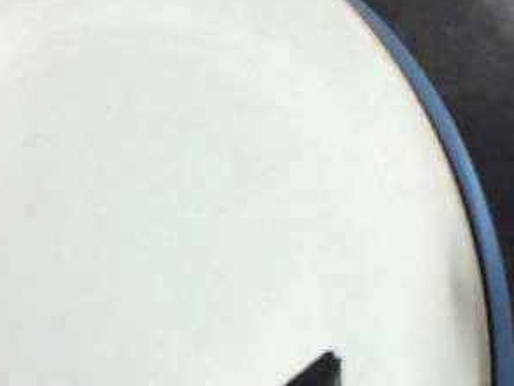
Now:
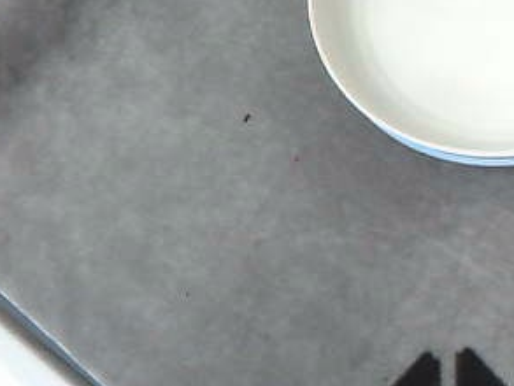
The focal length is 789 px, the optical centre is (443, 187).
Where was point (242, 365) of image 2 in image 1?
out of view
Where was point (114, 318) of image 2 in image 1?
out of view
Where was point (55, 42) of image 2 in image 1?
out of view
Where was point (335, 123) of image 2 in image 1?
out of view
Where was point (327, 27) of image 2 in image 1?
out of view
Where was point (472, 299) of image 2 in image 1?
out of view
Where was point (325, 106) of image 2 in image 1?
out of view
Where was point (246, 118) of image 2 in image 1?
out of view
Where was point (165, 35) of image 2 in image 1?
out of view
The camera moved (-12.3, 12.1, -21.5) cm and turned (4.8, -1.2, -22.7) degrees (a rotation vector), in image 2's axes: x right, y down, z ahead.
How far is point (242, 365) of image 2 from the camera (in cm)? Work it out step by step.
In image 1: out of view, so can't triangulate
Estimated depth ≈ 37.8 cm
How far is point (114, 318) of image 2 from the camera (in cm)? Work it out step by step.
In image 1: out of view, so can't triangulate
Estimated depth ≈ 41.0 cm
